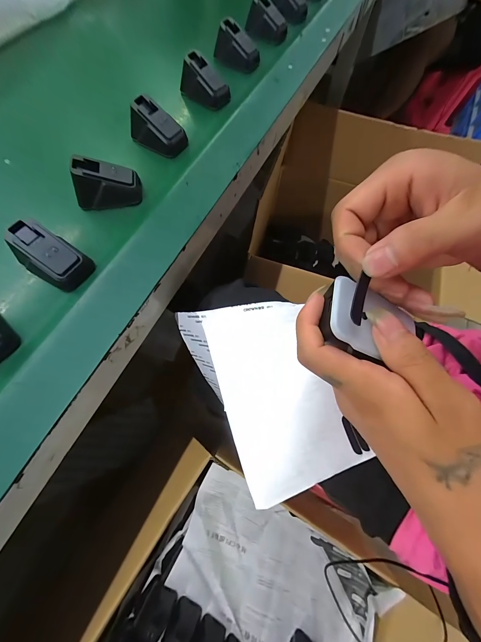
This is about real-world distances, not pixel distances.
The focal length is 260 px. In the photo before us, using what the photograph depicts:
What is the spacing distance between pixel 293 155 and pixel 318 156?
0.225ft

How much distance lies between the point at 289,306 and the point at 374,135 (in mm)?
648

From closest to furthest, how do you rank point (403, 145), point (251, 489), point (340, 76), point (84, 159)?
point (251, 489), point (84, 159), point (403, 145), point (340, 76)

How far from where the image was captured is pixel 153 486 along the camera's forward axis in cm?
67.3

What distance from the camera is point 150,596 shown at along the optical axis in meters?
0.432

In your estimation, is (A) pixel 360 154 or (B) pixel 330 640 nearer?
(B) pixel 330 640

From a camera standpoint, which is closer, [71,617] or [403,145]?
[71,617]

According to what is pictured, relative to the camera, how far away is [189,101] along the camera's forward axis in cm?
39.5

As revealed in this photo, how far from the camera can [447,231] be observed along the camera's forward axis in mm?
133

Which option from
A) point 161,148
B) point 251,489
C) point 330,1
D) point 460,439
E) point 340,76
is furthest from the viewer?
point 340,76

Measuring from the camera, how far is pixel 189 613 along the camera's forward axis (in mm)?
432

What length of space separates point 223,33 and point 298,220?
59.9cm

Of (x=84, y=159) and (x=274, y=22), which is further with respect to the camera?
(x=274, y=22)

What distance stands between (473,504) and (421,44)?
123.7cm

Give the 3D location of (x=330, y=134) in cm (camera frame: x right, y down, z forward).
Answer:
(22.7, -47.2, 66.5)

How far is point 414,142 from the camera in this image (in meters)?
0.640

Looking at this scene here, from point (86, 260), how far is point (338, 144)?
71.5 centimetres

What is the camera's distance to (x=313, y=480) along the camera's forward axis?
231mm

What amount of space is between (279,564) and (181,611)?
175 millimetres

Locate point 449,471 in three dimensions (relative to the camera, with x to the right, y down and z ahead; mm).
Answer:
(100, 72, 126)

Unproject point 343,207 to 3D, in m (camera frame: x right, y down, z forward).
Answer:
(0.062, -0.068, 0.159)

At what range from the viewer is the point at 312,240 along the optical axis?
100.9 centimetres

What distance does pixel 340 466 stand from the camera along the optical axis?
24.3cm
